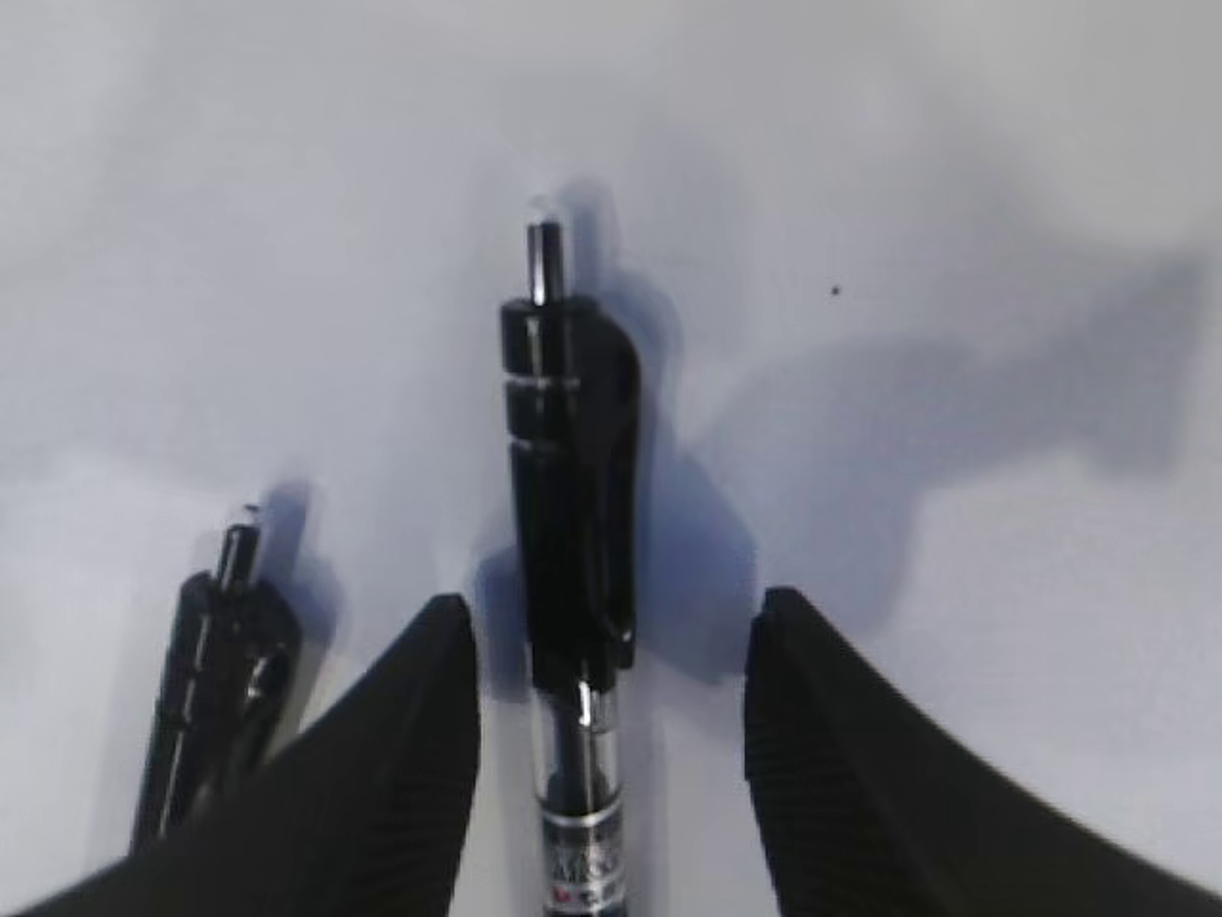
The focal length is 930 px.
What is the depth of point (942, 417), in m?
0.12
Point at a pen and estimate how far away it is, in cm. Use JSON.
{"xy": [569, 362], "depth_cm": 10.6}
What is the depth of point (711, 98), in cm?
10.6
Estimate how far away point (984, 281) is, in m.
0.11
